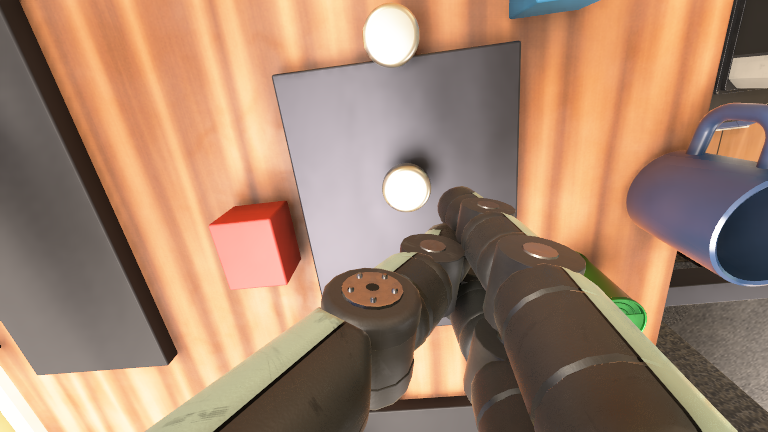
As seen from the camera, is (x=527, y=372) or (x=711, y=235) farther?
(x=711, y=235)

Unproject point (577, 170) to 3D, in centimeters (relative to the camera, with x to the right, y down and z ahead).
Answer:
(16.2, -3.8, 27.2)

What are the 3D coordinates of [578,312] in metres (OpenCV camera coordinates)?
(0.038, 0.019, 0.064)

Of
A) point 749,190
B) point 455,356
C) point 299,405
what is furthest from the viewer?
point 455,356

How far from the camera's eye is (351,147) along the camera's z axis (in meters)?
0.255

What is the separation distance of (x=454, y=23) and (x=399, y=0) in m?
0.043

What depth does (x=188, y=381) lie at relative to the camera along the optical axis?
1.220 ft

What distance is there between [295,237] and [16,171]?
0.229 m

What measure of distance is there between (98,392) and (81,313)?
0.135 meters

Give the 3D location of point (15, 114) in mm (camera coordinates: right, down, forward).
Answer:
(-283, -78, 250)

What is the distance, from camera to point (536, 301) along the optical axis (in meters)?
0.071

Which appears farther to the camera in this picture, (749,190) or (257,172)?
(257,172)

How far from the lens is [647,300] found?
31.6cm

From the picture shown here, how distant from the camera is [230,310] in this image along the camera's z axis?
33.4 cm

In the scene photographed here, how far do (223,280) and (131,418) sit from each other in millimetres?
248

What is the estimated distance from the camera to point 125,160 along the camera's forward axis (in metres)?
0.279

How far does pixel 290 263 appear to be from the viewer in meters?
0.279

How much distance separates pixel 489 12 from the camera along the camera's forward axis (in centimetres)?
23.3

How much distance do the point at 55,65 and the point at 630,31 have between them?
17.07 inches

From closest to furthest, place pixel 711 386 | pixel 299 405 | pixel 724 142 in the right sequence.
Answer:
pixel 299 405
pixel 711 386
pixel 724 142

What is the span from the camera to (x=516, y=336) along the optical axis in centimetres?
7.0

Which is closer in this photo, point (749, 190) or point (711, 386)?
point (749, 190)

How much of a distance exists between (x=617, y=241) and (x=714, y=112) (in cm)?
11.9
